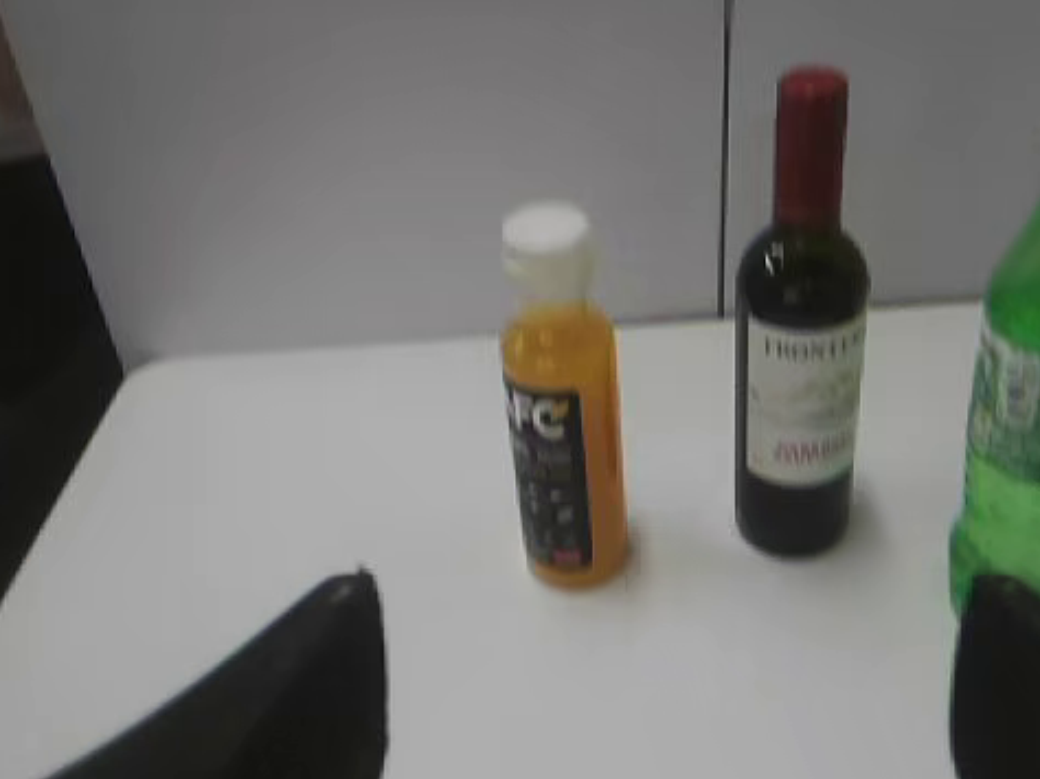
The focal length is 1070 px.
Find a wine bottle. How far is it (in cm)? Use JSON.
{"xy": [804, 279], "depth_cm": 46.8}
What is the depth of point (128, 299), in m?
0.75
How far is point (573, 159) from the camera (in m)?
0.73
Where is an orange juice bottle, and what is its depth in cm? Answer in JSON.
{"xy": [560, 343], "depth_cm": 47.9}
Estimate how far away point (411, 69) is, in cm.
68.6
